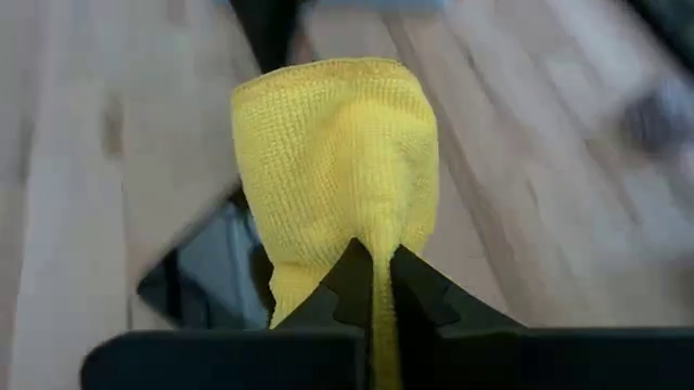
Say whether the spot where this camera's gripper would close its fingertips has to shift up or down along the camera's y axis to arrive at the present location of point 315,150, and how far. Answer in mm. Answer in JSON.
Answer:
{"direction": "up", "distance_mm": 33}

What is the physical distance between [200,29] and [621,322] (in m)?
0.343

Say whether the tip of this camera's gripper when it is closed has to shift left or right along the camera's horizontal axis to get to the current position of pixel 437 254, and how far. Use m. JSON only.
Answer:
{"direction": "right", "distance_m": 0.045}

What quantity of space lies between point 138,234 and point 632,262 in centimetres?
31.6

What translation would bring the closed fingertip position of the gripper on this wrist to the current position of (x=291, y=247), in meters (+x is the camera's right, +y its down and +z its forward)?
(-0.028, -0.002, 0.001)

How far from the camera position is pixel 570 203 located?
0.841 feet

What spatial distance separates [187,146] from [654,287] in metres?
0.321

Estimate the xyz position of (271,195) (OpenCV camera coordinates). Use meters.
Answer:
(-0.024, 0.000, 0.114)

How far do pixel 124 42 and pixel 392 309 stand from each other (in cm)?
24.7

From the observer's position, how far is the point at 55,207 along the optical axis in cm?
17.4

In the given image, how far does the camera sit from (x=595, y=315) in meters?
0.218

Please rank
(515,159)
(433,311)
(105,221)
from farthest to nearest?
1. (515,159)
2. (105,221)
3. (433,311)

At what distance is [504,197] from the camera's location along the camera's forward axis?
0.244 meters

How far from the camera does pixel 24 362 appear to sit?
0.145 meters

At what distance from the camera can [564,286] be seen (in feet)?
0.729

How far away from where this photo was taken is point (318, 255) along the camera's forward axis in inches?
4.14

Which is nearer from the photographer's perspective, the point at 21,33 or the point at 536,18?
the point at 21,33

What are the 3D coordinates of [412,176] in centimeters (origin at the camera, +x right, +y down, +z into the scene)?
(2.2, -0.7, 11.4)

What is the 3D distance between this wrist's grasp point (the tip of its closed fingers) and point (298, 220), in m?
0.028

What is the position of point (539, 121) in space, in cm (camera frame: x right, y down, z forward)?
(16.0, -6.2, 28.8)

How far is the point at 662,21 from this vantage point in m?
0.388

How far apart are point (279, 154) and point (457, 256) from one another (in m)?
0.145

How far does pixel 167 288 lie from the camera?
16.9cm

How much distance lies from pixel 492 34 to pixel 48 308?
0.379 metres

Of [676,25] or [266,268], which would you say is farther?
[676,25]

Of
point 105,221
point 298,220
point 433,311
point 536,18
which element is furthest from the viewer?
point 536,18
